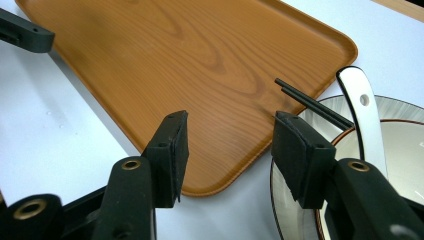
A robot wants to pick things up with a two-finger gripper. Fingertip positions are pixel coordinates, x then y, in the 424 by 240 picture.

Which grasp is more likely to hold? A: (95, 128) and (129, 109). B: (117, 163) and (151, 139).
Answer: A

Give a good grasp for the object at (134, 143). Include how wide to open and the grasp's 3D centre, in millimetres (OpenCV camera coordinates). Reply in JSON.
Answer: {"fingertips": [[85, 106], [108, 92]], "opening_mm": 25, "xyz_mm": [-109, -20, 208]}

